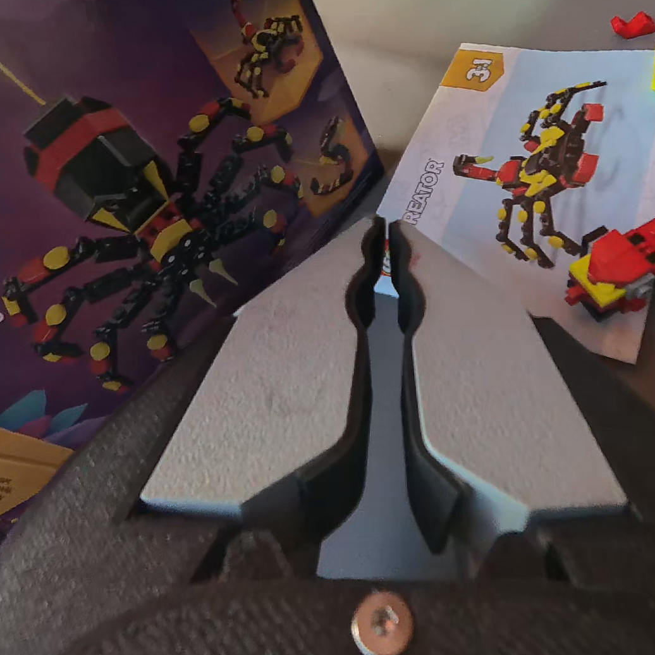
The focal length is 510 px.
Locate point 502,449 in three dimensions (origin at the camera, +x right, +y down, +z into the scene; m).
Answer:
(0.025, 0.016, 0.071)

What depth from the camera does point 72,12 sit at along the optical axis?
108 millimetres

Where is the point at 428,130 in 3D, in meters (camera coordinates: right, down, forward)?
(0.045, -0.087, 0.209)

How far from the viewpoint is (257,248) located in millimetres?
182

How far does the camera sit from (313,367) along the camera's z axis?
0.285ft

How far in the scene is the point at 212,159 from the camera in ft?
0.49

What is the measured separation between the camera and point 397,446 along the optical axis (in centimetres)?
16.8

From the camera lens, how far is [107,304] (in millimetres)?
154

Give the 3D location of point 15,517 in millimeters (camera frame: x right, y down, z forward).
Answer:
(-93, 55, 177)

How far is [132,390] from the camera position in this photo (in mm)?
180

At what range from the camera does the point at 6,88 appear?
109 mm

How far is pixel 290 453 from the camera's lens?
7.4 cm
